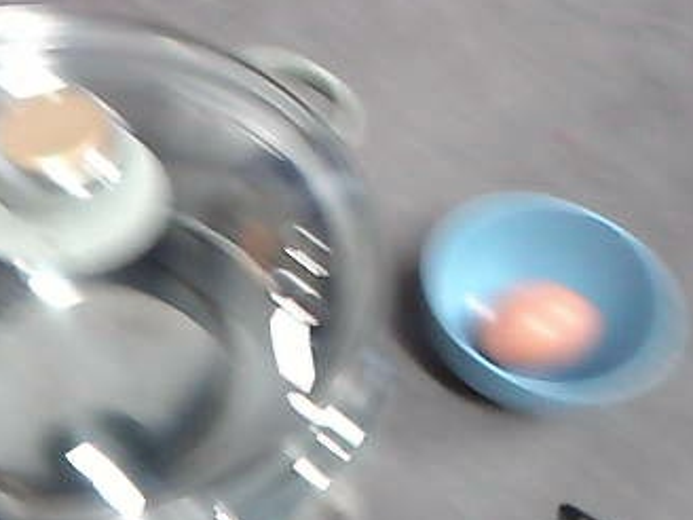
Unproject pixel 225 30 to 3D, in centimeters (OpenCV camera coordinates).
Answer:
(-7.9, -14.8, 63.5)

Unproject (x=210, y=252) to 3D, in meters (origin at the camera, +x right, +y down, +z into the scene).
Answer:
(-0.066, -0.004, 0.461)

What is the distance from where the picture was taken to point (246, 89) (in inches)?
16.61

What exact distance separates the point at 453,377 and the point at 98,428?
184 mm

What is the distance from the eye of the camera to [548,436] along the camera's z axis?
0.487 meters

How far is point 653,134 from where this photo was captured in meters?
0.628

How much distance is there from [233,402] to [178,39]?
168mm

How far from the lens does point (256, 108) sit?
0.421 meters

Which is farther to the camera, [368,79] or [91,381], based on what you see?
[368,79]

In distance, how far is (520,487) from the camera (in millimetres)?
467

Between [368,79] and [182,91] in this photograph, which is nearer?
[182,91]

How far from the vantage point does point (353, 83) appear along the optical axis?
622 mm

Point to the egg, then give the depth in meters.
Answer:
(537, 322), 0.477 meters

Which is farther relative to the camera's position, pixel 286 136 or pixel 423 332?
pixel 423 332

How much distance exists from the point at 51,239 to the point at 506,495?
10.18 inches

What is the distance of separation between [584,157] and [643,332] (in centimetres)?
16.8

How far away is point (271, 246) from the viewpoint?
434 millimetres

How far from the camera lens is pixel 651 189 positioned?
0.600 metres
